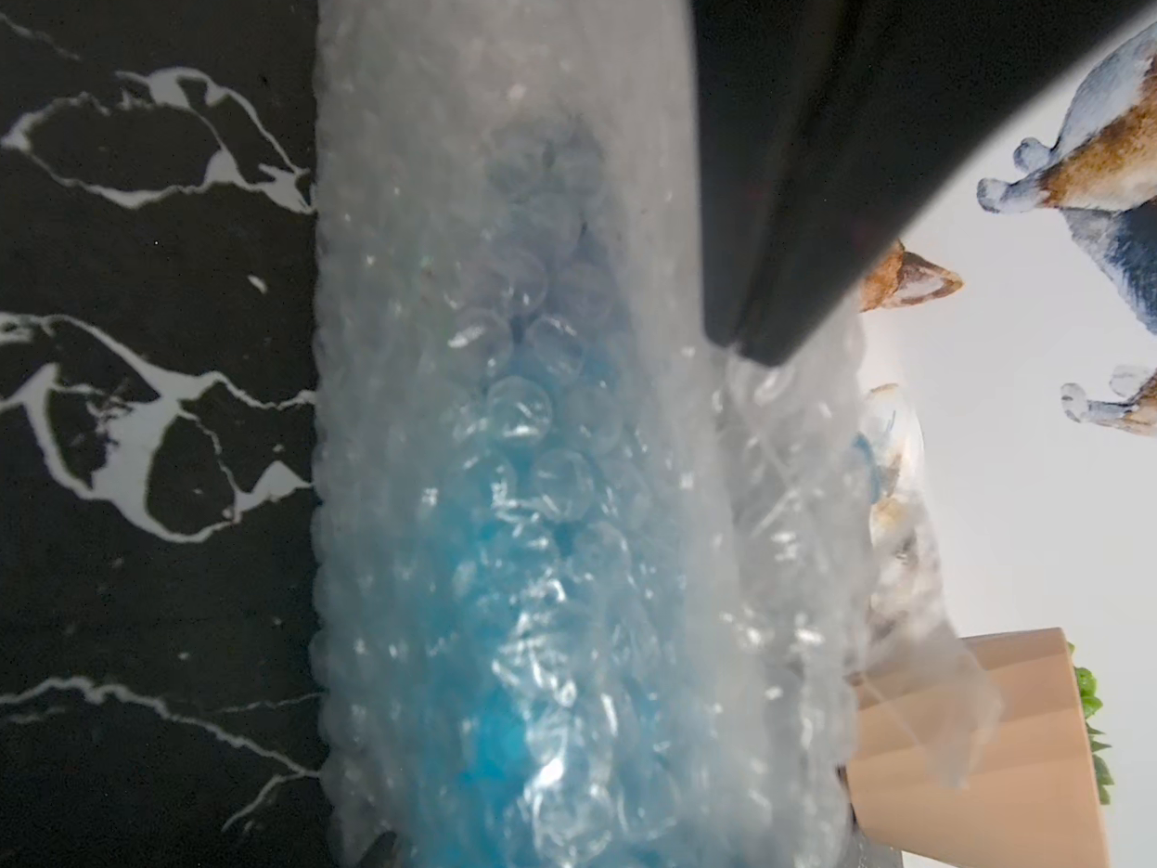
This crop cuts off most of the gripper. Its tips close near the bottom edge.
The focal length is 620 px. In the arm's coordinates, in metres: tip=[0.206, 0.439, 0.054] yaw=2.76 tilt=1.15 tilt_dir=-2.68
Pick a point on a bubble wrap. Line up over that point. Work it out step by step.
Bubble wrap: at (577, 568)
Where the gripper would land: (402, 833)
Error right in the image ≈ -0.018 m (as if seen from straight overhead; perspective puts the point's pixel right of the landing spot)
Error up in the image ≈ 0.038 m
Image right, in the arm's axes = (cos(yaw), sin(yaw)) = (cos(2.76), sin(2.76)) = (-0.928, 0.372)
Image up, in the arm's axes = (-sin(yaw), cos(yaw)) = (-0.372, -0.928)
Move = error right × image right + error up × image up = -0.018 × (-0.928, 0.372) + 0.038 × (-0.372, -0.928) = (0.003, -0.042) m
Goal = tip + move = (0.206, 0.439) + (0.003, -0.042) = (0.209, 0.397) m
Distance to move = √(0.003² + (-0.042)²) = 0.042 m
Already lined up (within 0.02 m)? 0.042 ≥ 0.02, so no
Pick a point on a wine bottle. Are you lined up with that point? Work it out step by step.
Wine bottle: at (518, 762)
Where the gripper would land: (402, 833)
Error right in the image ≈ -0.023 m (as if seen from straight overhead; perspective puts the point's pixel right of the landing spot)
Error up in the image ≈ 0.014 m
Image right, in the arm's axes = (cos(yaw), sin(yaw)) = (cos(2.76), sin(2.76)) = (-0.928, 0.372)
Image up, in the arm's axes = (-sin(yaw), cos(yaw)) = (-0.372, -0.928)
Move = error right × image right + error up × image up = -0.023 × (-0.928, 0.372) + 0.014 × (-0.372, -0.928) = (0.016, -0.022) m
Goal = tip + move = (0.206, 0.439) + (0.016, -0.022) = (0.222, 0.417) m
Distance to move = √(0.016² + (-0.022)²) = 0.027 m
Lined up (within 0.02 m)? 0.027 ≥ 0.02, so no
